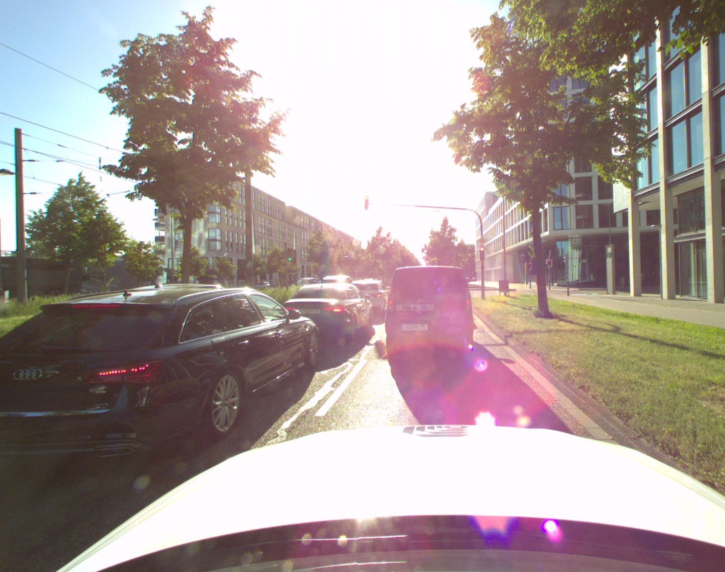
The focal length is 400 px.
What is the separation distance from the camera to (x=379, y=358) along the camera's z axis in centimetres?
760

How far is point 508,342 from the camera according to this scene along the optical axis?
8.68 metres

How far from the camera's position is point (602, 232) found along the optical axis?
43.3m

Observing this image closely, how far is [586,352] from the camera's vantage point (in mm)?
6541

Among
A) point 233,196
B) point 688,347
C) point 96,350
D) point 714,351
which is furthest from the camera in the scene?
point 233,196

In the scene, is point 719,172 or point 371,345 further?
point 719,172

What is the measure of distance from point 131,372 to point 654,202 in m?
32.8

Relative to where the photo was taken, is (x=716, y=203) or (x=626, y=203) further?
(x=626, y=203)

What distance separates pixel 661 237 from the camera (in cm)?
2158

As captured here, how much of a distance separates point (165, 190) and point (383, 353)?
31.9 feet

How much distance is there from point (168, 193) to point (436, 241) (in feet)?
190

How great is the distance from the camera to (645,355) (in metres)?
6.02

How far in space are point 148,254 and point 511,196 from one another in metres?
44.4

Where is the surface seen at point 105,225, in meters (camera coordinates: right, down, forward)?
(-14.60, -3.55, 26.25)

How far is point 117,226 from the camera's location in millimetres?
26799

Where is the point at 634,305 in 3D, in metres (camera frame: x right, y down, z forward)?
(14.01, 1.03, 18.27)

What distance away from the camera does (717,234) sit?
56.8 feet

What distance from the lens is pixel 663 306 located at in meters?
17.2

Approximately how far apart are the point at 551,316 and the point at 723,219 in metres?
13.6

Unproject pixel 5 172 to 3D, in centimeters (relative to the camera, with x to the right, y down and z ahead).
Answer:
(-1665, -546, 2224)

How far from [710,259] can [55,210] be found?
4745 cm

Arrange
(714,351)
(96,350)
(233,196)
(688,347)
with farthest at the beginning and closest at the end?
(233,196), (688,347), (714,351), (96,350)
